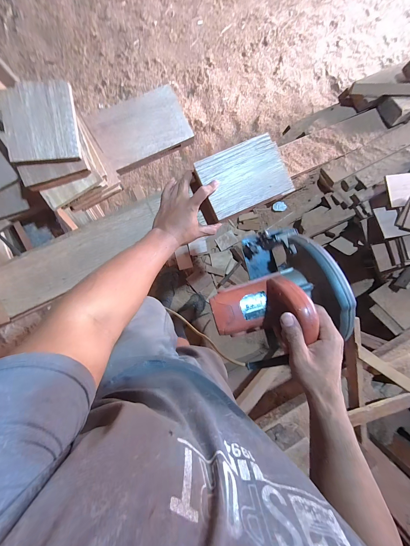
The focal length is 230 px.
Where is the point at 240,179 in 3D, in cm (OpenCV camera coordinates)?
(7.7, -20.0, 48.9)

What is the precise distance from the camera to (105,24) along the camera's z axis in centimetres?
112.9

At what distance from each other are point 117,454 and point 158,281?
111.4 centimetres

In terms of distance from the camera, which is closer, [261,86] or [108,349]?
[108,349]

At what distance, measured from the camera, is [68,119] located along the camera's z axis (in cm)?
37.3

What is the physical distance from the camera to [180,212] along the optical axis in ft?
1.536

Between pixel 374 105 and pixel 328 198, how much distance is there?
0.428 metres

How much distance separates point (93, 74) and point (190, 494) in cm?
162.6

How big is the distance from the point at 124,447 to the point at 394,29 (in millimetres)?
2307

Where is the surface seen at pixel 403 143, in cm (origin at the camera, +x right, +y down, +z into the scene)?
(89.9, -58.6, 102.9)

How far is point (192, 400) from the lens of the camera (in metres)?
0.301

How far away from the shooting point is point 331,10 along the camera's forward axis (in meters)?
1.314

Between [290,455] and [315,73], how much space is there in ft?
6.012

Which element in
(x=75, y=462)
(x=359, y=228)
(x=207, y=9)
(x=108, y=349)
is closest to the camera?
(x=75, y=462)

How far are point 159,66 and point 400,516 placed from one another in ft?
6.809

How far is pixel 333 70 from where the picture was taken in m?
1.336

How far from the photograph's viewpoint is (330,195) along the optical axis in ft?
3.636

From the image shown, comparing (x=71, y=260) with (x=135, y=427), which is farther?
(x=71, y=260)

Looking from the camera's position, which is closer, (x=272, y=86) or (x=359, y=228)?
(x=359, y=228)

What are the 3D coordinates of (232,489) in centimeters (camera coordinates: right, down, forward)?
(2.2, 17.4, 18.3)

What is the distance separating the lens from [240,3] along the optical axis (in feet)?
4.014

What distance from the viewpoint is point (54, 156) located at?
0.378 m

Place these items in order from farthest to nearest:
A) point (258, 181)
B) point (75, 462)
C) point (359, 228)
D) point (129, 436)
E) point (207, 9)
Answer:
point (207, 9)
point (359, 228)
point (258, 181)
point (129, 436)
point (75, 462)
